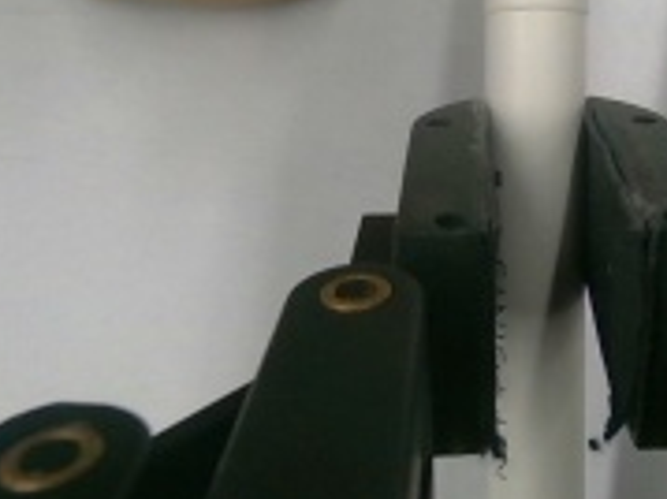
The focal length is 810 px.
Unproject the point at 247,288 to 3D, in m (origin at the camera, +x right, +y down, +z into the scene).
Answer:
(-0.015, 0.007, 0.160)

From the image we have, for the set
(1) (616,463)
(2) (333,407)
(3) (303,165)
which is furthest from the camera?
(3) (303,165)

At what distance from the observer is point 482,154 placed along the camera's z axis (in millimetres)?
87

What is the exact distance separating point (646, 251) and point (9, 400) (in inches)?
5.80

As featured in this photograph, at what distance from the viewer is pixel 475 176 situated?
8.2 cm

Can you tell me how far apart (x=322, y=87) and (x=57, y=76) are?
0.059 m

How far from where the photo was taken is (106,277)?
0.173 meters

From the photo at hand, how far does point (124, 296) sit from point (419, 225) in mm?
107

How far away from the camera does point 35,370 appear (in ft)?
0.585

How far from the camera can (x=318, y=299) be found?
7.3 cm

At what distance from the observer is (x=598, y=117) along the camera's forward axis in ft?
0.304

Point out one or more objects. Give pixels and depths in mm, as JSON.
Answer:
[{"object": "white pen", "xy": [534, 39], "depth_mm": 89}]

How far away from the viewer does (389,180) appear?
15.0cm

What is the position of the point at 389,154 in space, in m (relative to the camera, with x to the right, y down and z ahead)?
(0.011, -0.018, 0.150)

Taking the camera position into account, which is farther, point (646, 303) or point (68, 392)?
point (68, 392)

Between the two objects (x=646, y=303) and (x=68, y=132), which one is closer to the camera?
(x=646, y=303)

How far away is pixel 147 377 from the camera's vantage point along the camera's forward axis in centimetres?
16.8
